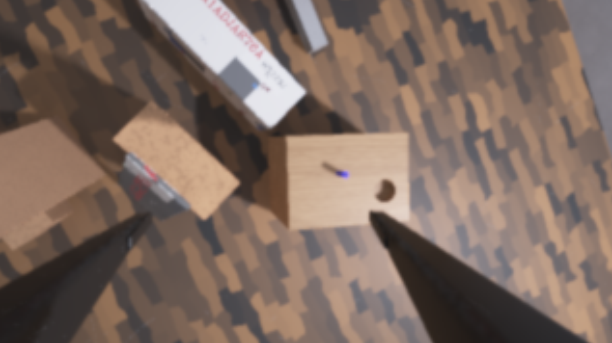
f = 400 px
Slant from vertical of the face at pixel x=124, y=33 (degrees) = 90
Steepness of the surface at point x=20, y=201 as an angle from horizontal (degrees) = 57
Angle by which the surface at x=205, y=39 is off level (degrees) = 0
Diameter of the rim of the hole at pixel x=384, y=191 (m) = 0.02
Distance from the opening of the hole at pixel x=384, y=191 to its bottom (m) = 0.01
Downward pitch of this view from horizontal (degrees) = 74
